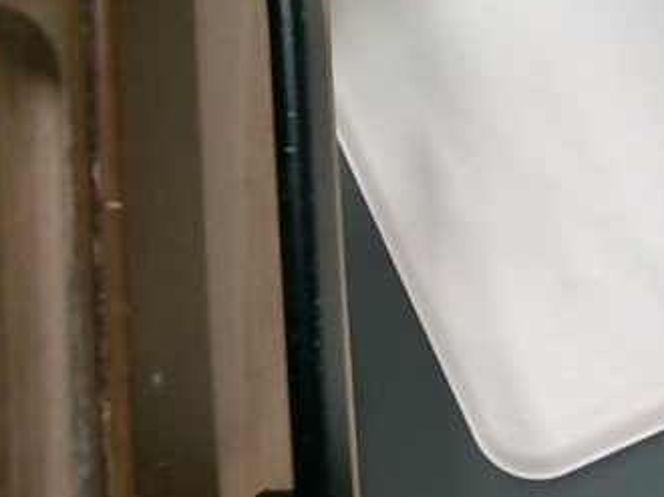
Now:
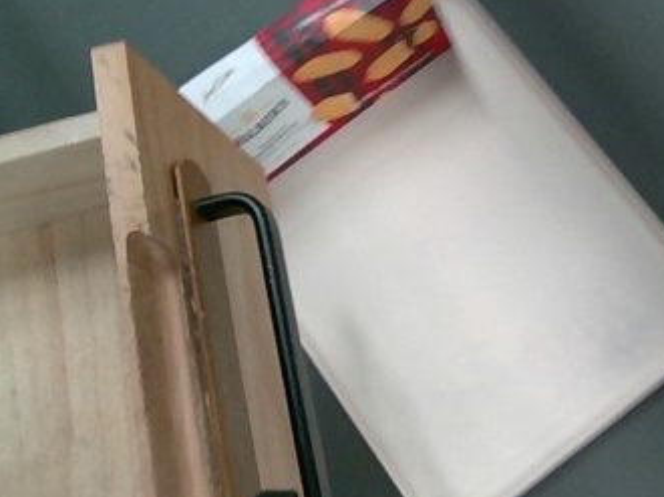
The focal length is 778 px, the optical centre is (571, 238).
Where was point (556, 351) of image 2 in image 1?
out of view
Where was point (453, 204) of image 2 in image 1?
[605, 4]
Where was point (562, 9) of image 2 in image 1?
out of view
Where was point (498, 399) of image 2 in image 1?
[617, 308]
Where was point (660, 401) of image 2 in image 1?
out of view
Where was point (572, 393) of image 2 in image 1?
out of view
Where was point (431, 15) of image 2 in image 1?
out of view
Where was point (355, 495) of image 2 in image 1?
[396, 393]
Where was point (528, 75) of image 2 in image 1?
out of view
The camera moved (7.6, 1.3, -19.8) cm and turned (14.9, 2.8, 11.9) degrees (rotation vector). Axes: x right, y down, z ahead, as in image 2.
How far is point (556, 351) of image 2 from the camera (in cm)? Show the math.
Match in image 1: out of view, so can't triangulate
Depth ≈ 58.0 cm
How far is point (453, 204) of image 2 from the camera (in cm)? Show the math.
Match in image 1: (605, 4)
Lens distortion: small
Corrected for the turn = (605, 4) rotated by (-14.9, -2.8, -11.9) degrees = (540, 214)
Parallax in x = 540 - 453 = 87 px
Pixels from centre = 540 - 571 = -31 px
Depth = (focal length · move right - pixels from centre · move ahead) / parallax = (778 · 7.6 - (-31) · (-19.8)) / 87 = (5912.8 - 613.8) / 87 = 5299 / 87 = 60.9 cm
